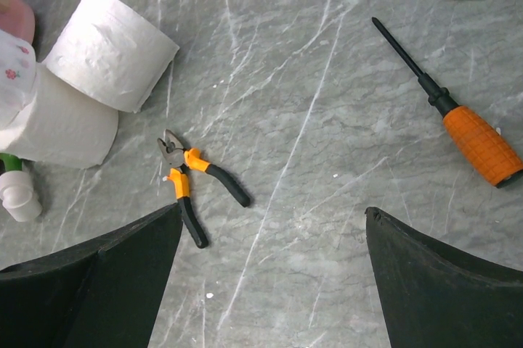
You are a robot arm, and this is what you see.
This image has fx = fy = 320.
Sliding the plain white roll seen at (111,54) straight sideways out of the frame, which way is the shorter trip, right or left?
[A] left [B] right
[A]

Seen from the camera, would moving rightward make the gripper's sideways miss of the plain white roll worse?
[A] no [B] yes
[B]

